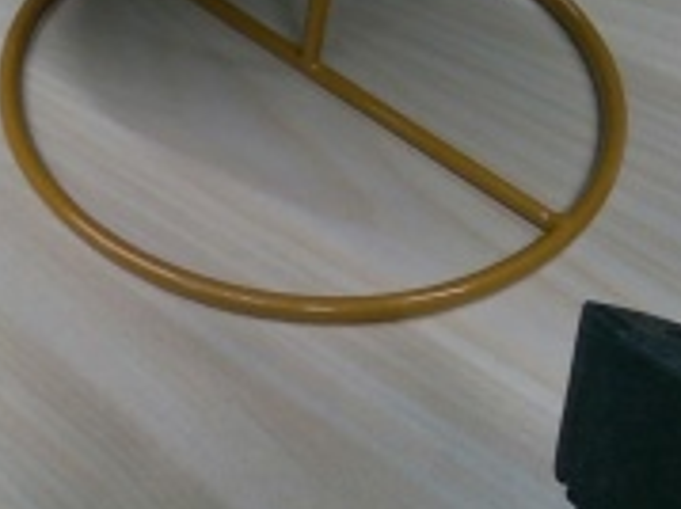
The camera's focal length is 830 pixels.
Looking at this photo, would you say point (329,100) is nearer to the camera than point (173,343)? No
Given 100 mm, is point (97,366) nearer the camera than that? No
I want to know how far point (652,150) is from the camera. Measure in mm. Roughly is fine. Approximately 227 mm
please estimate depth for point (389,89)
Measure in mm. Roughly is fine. Approximately 226 mm
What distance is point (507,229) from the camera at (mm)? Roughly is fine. Approximately 201 mm
